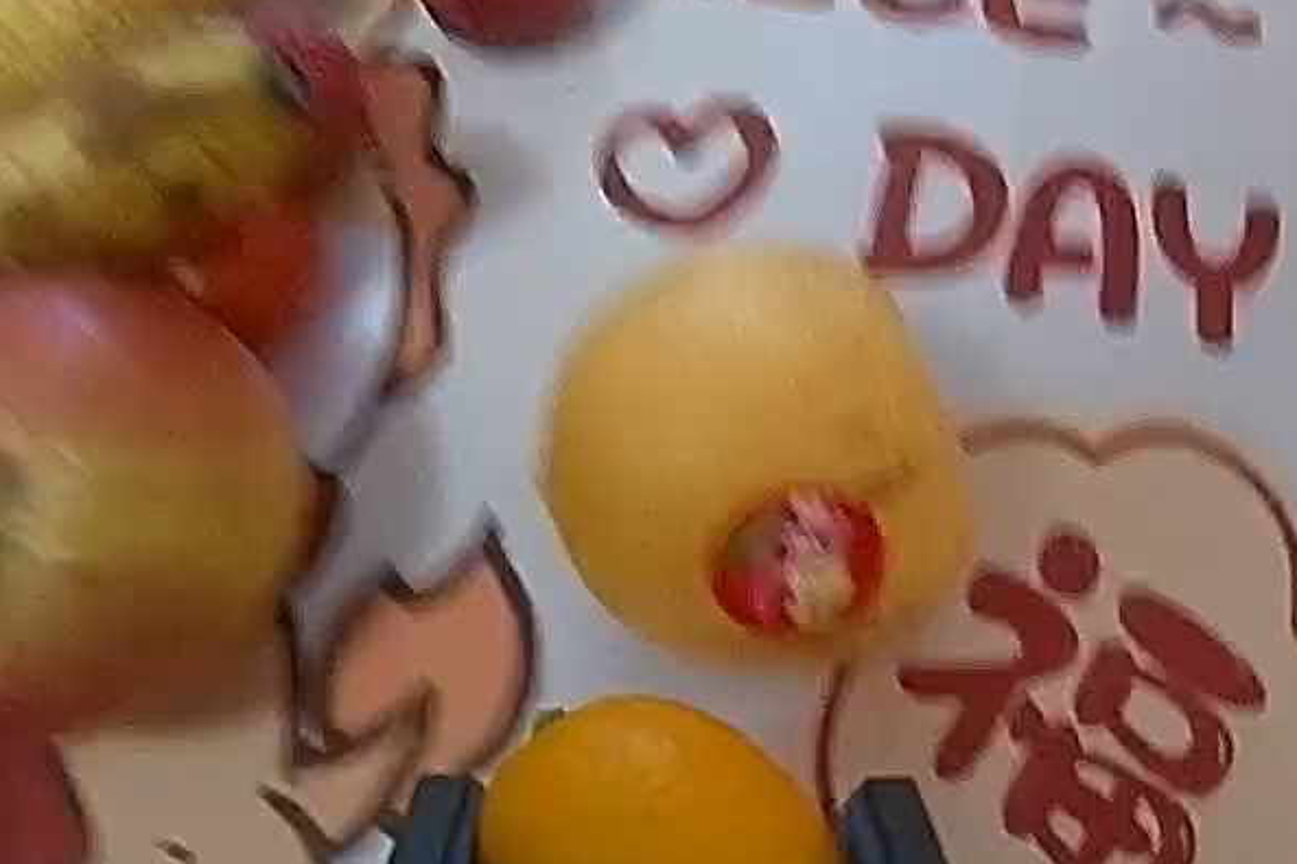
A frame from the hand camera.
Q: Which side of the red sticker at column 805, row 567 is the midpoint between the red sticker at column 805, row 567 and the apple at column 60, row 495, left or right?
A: Left.
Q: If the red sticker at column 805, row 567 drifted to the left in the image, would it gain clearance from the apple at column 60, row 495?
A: No.
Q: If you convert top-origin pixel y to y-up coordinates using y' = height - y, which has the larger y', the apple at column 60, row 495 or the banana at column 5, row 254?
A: The banana.
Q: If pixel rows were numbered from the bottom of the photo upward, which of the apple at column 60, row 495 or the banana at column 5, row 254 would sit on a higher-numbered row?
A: The banana.
